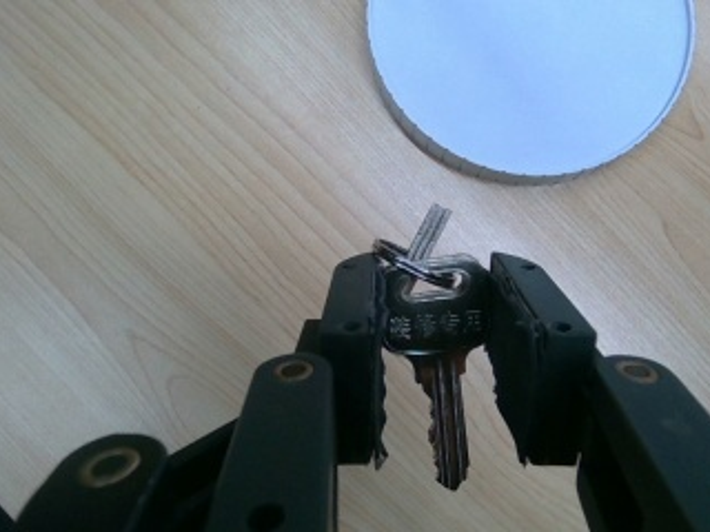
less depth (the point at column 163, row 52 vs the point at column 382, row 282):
point at column 382, row 282
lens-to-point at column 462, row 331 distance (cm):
10.7
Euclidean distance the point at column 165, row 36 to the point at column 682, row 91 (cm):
27.9
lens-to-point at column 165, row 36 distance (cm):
26.4
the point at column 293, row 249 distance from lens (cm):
25.0
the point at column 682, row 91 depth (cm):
24.4
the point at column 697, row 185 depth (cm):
23.9
